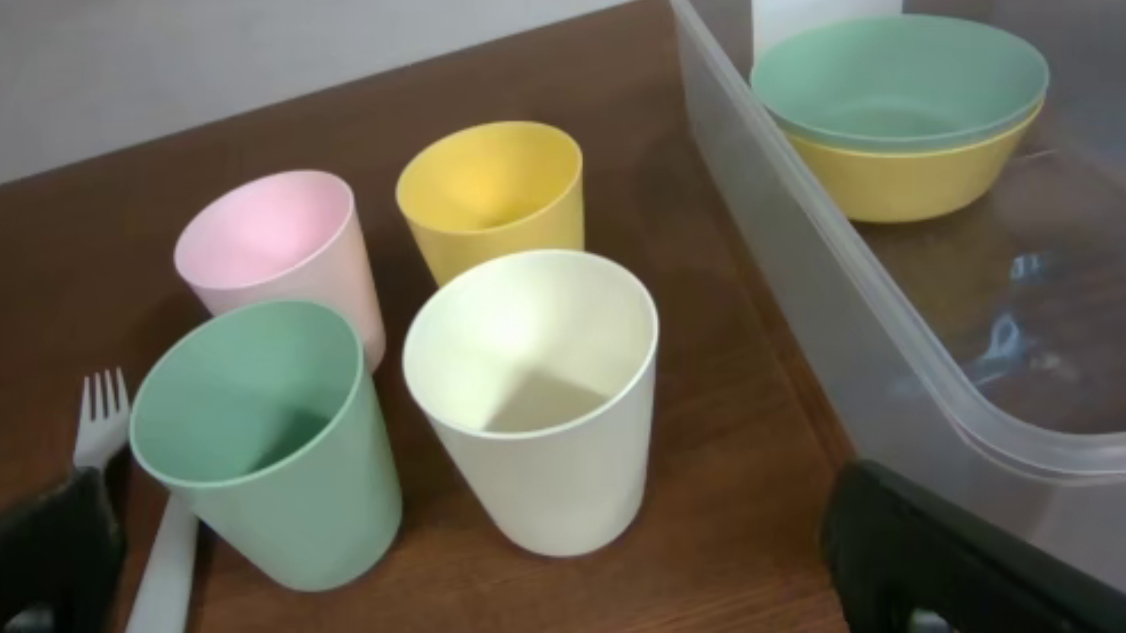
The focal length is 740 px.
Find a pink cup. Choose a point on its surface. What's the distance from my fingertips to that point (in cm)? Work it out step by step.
Where the fingertips would meet: at (474, 504), depth ≈ 9.5 cm
Pink cup: at (272, 247), depth ≈ 34.1 cm
Ahead = object depth − fingertip depth = 34.1 − 9.5 = 24.6 cm
Right of the fingertips ≈ -9.5 cm
Down from the fingertips ≈ -3.1 cm
Total distance = √(ahead² + right² + down²) = √(24.6² + (-9.5)² + (-3.1)²) = 26.6 cm
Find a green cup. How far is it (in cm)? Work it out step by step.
Position in the image: (261, 444)
Edges: (183, 338), (396, 531)
Span in pixels = √((396 − 183)² + (531 − 338)²) = 287 px
True span ≈ 10.2 cm
Distance = focal length × true span ÷ span in pixels = 740 × 10.2 ÷ 287 = 26.3 cm
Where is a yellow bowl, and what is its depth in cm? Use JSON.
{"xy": [885, 186], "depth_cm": 32.8}
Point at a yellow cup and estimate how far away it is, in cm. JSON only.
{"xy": [489, 186], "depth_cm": 33.6}
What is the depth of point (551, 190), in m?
0.322
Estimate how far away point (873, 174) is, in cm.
32.9
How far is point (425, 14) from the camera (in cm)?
58.9
